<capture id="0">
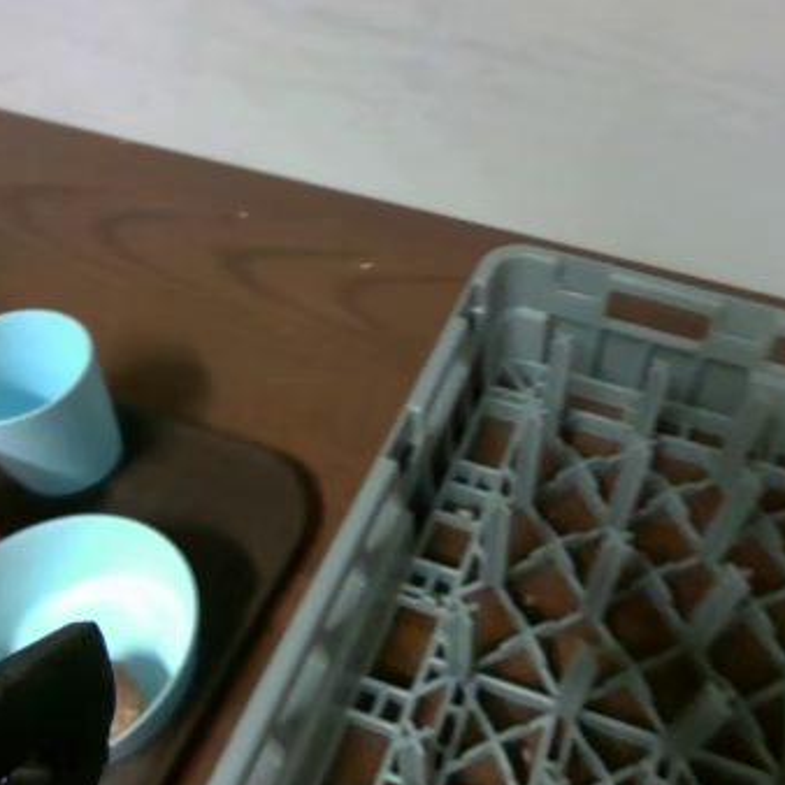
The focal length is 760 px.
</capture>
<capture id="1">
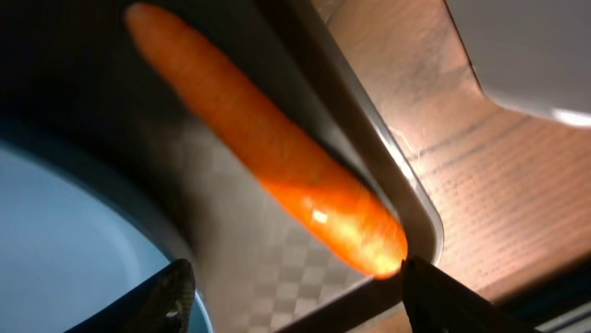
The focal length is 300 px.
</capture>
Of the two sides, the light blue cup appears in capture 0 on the left.
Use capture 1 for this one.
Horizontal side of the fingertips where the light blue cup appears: left
